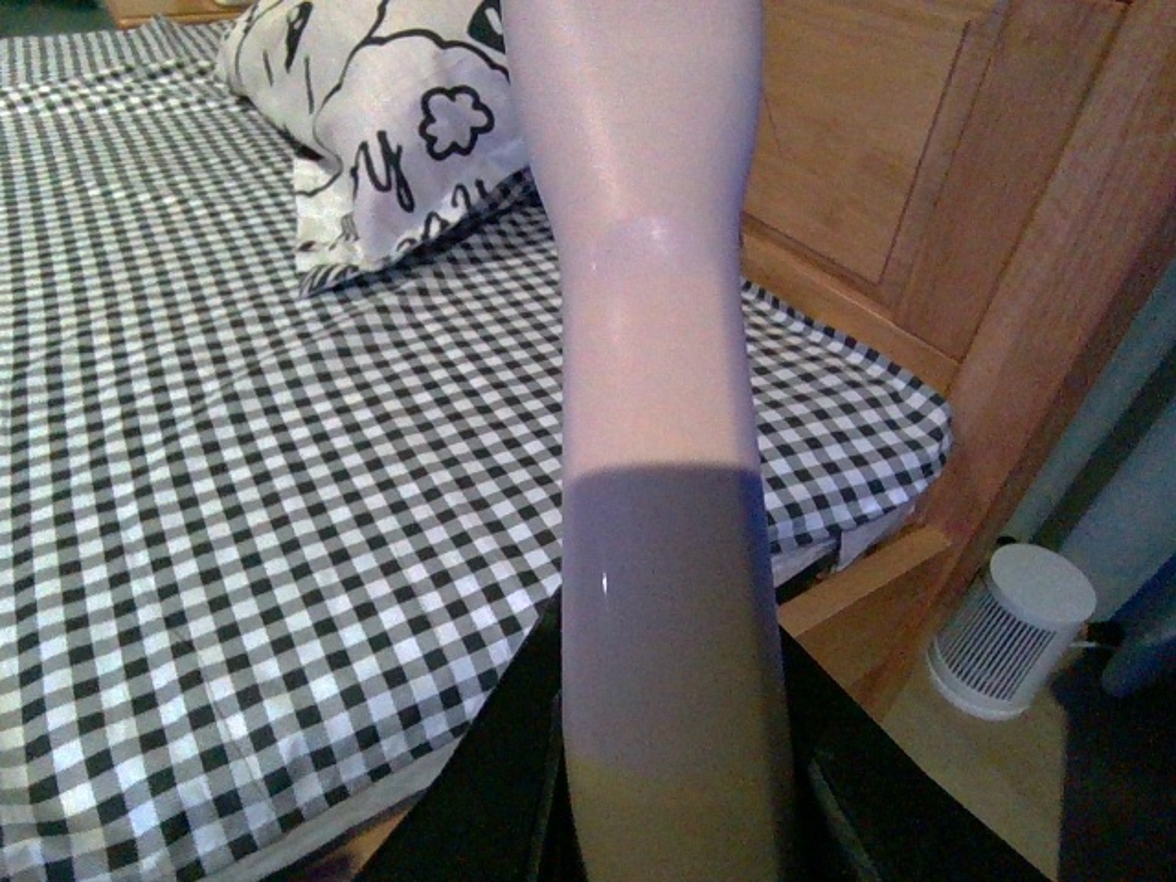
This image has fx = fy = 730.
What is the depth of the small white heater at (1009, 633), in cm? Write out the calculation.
True span ≈ 24.5 cm
Edge pixels: (958, 707), (1062, 558)
Apparent span = √((1062 − 958)² + (707 − 558)²) = 182 px
Distance from the camera = focal length × true span ÷ apparent span = 730 × 24.5 ÷ 182 = 98.3 cm
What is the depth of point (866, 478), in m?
0.497
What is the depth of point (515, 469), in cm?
45.9
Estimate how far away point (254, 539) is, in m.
0.408
